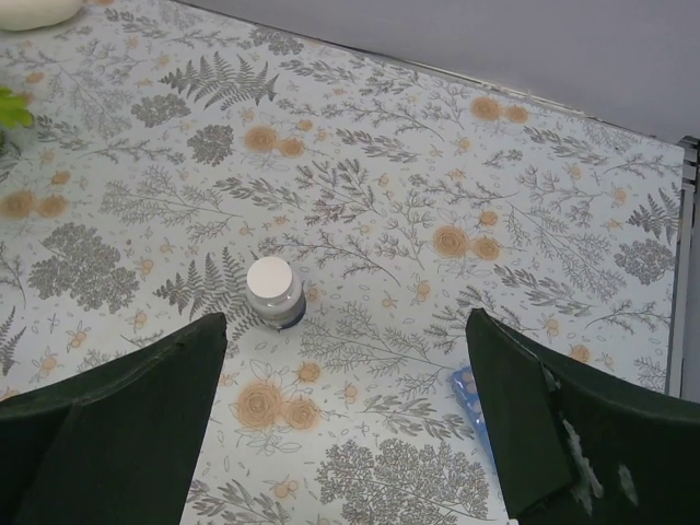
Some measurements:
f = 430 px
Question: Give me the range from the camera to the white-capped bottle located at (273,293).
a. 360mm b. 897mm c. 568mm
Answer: a. 360mm

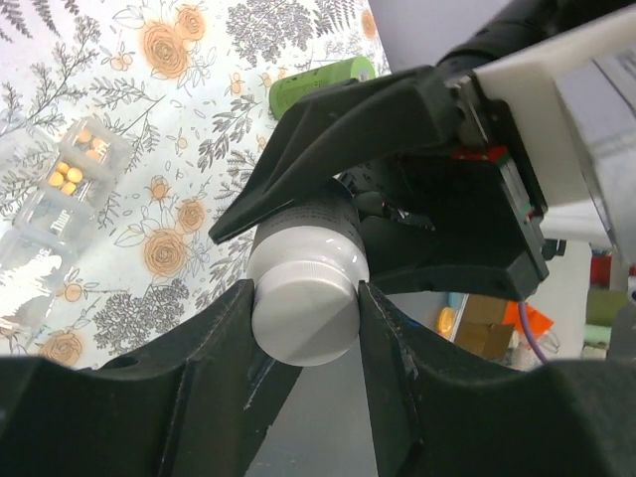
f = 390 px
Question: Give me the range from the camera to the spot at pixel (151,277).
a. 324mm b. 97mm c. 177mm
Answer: a. 324mm

